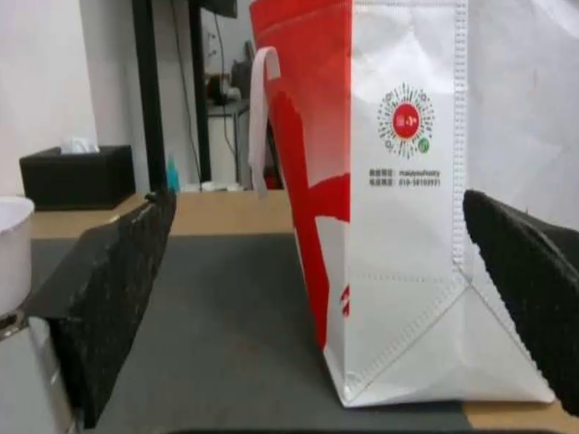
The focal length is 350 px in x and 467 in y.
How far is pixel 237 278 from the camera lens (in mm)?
531

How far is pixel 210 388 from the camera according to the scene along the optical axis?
14.00 inches

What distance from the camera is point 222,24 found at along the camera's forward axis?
2777mm

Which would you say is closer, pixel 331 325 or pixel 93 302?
pixel 93 302

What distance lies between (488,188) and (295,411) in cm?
22.5

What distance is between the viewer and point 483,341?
0.309 m

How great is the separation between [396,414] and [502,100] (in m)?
0.223

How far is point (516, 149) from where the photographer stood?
277mm

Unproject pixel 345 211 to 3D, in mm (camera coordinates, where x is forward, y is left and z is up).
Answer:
(300, -48, 3)

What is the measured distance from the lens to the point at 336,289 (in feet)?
1.047

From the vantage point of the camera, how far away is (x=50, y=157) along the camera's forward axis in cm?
78.2

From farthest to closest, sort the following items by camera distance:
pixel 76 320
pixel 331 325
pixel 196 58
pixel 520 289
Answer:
pixel 196 58, pixel 331 325, pixel 520 289, pixel 76 320

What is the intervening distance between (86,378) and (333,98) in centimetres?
25.5

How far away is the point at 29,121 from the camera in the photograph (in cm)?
88.6

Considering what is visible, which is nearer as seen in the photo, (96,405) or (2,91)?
(96,405)

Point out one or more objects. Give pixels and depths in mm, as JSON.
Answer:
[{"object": "takeout bag", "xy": [423, 179], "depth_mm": 287}]

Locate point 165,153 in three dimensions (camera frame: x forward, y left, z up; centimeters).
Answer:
(117.8, 41.6, 16.1)

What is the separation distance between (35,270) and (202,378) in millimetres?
385
